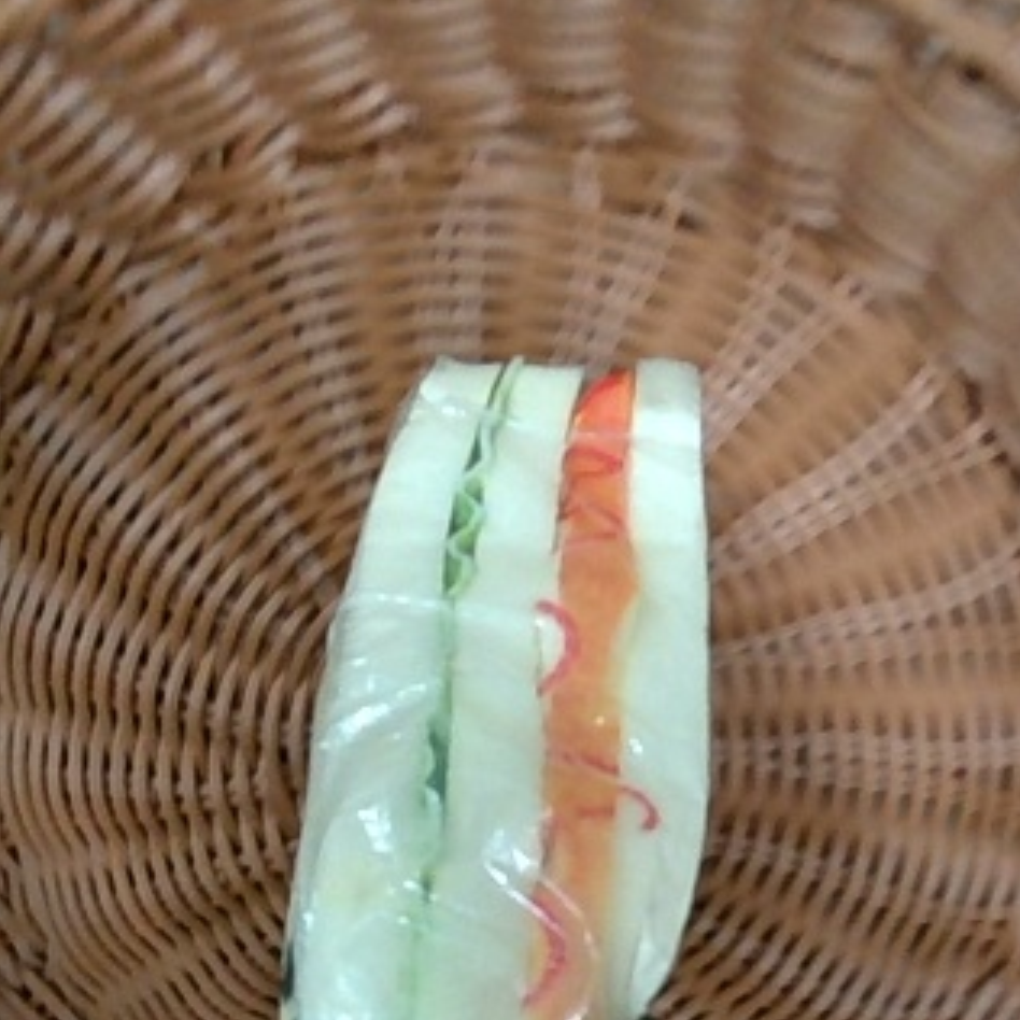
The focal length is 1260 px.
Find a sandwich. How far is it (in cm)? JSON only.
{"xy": [518, 727], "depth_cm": 15.4}
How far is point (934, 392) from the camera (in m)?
0.23
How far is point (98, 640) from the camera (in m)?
0.25
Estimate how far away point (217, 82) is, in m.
0.21
